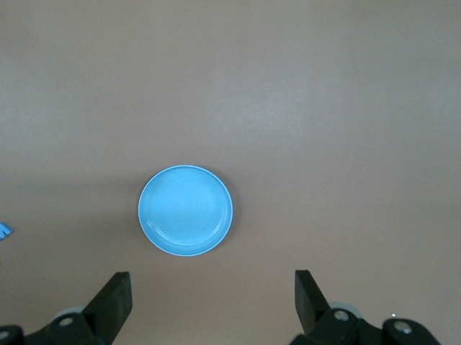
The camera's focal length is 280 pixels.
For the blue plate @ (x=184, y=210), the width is eight inches.
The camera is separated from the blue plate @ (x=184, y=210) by twenty-four inches.
